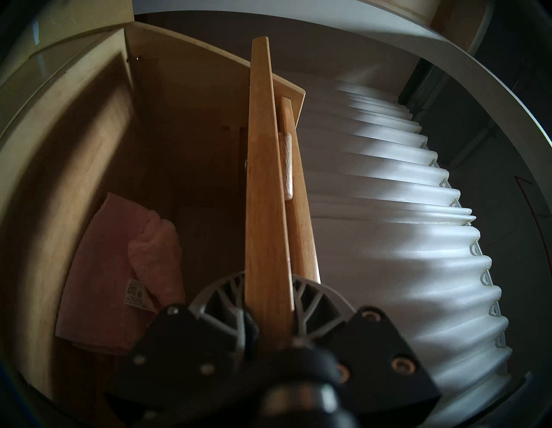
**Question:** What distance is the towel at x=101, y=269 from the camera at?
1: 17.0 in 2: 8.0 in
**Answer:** 2: 8.0 in

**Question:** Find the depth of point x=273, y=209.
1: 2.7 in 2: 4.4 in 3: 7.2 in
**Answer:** 2: 4.4 in

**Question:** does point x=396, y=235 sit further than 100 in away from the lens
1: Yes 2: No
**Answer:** 2: No

